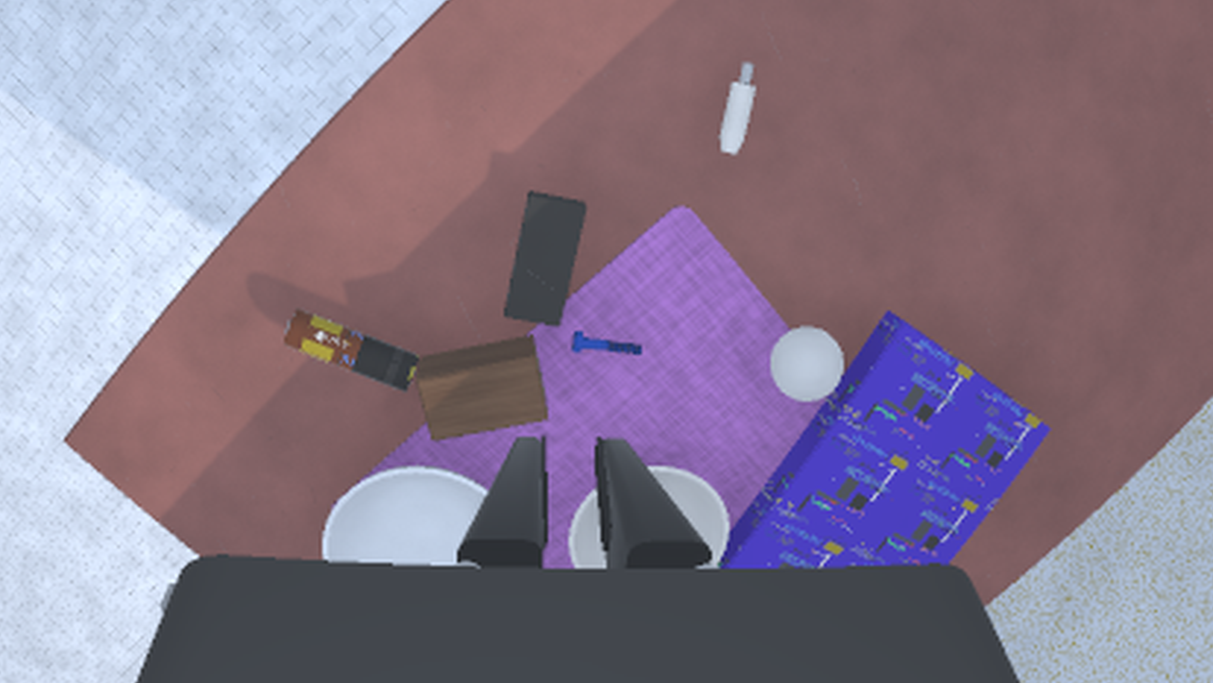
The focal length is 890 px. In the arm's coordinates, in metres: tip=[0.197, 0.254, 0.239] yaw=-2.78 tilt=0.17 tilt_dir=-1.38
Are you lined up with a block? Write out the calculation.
Block: at (543, 259)
Going straight down, the gripper lands at: (528, 188)
Offset right in the image ≈ 0.008 m
Offset up in the image ≈ -0.033 m
Image right, in the arm's axes = (cos(yaw), sin(yaw)) = (cos(-2.78), sin(-2.78)) = (-0.935, -0.354)
Image up, in the arm's axes = (-sin(yaw), cos(yaw)) = (0.354, -0.935)
Move = offset right · image right + offset up · image up = 0.008 · (-0.935, -0.354) + (-0.033) · (0.354, -0.935) = (-0.019, 0.028) m
Goal = tip + move = (0.197, 0.254) + (-0.019, 0.028) = (0.178, 0.282) m
Length of the move = √((-0.019)² + 0.028²) = 0.034 m
Lined up (within 0.02 m)? 0.034 ≥ 0.02, so no
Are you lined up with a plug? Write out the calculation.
Plug: at (736, 112)
Going straight down, the gripper lands at: (528, 188)
Offset right in the image ≈ 0.102 m
Offset up in the image ≈ 0.045 m
Image right, in the arm's axes = (cos(yaw), sin(yaw)) = (cos(-2.78), sin(-2.78)) = (-0.935, -0.354)
Image up, in the arm's axes = (-sin(yaw), cos(yaw)) = (0.354, -0.935)
Move = offset right · image right + offset up · image up = 0.102 · (-0.935, -0.354) + 0.045 · (0.354, -0.935) = (-0.079, -0.078) m
Goal = tip + move = (0.197, 0.254) + (-0.079, -0.078) = (0.118, 0.176) m
Length of the move = √((-0.079)² + (-0.078)²) = 0.111 m
Lined up (within 0.02 m)? 0.111 ≥ 0.02, so no
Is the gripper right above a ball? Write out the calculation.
Ball: at (807, 364)
Going straight down, the gripper lands at: (528, 188)
Offset right in the image ≈ 0.144 m
Offset up in the image ≈ -0.078 m
Image right, in the arm's axes = (cos(yaw), sin(yaw)) = (cos(-2.78), sin(-2.78)) = (-0.935, -0.354)
Image up, in the arm's axes = (-sin(yaw), cos(yaw)) = (0.354, -0.935)
Move = offset right · image right + offset up · image up = 0.144 · (-0.935, -0.354) + (-0.078) · (0.354, -0.935) = (-0.162, 0.022) m
Goal = tip + move = (0.197, 0.254) + (-0.162, 0.022) = (0.035, 0.276) m
Length of the move = √((-0.162)² + 0.022²) = 0.163 m
Lined up (within 0.02 m)? 0.163 ≥ 0.02, so no
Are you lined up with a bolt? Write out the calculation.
Bolt: at (602, 344)
Going straight down, the gripper lands at: (528, 188)
Offset right in the image ≈ 0.040 m
Offset up in the image ≈ -0.079 m
Image right, in the arm's axes = (cos(yaw), sin(yaw)) = (cos(-2.78), sin(-2.78)) = (-0.935, -0.354)
Image up, in the arm's axes = (-sin(yaw), cos(yaw)) = (0.354, -0.935)
Move = offset right · image right + offset up · image up = 0.040 · (-0.935, -0.354) + (-0.079) · (0.354, -0.935) = (-0.065, 0.060) m
Goal = tip + move = (0.197, 0.254) + (-0.065, 0.060) = (0.132, 0.314) m
Length of the move = √((-0.065)² + 0.060²) = 0.088 m
Lined up (within 0.02 m)? 0.088 ≥ 0.02, so no
